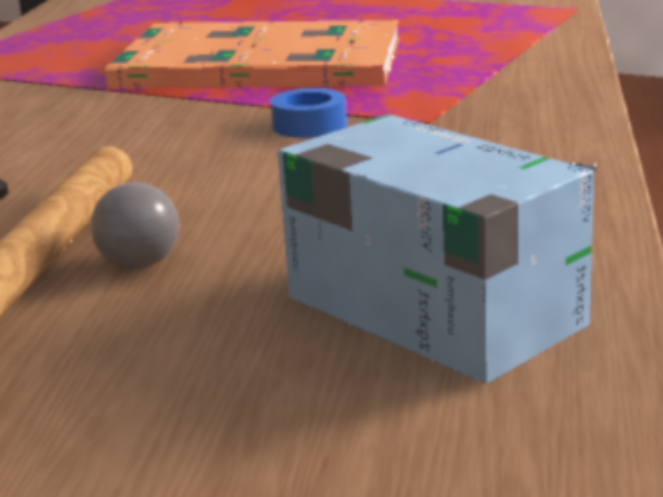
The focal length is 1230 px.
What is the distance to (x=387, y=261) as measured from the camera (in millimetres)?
518

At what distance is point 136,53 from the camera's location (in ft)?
3.133

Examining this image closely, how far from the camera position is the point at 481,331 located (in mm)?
487

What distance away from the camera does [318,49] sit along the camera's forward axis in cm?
94.0

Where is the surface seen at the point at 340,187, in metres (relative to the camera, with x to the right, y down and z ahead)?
(0.004, -0.026, 0.526)

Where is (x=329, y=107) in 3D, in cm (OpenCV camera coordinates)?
(-0.1, -9.1, 79.6)

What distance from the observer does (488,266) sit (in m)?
0.475

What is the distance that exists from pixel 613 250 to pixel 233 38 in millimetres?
465

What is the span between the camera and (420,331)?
0.516 metres

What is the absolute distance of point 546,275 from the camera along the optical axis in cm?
50.3

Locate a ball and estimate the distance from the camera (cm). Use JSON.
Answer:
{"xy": [134, 225], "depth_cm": 59.8}

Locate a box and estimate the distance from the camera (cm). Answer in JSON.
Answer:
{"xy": [439, 241], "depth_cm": 48.9}

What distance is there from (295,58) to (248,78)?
3.9 cm

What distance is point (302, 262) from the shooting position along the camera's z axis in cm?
56.4
